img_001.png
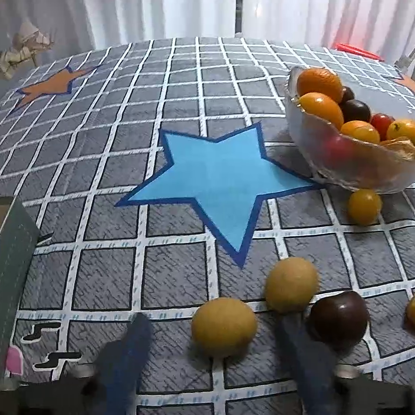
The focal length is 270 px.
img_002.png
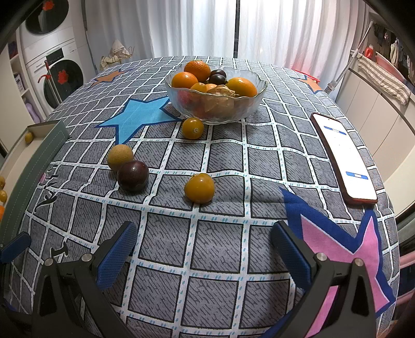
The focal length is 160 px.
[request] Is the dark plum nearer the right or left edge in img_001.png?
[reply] Right
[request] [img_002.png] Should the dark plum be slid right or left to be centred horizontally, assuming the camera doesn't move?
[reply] Right
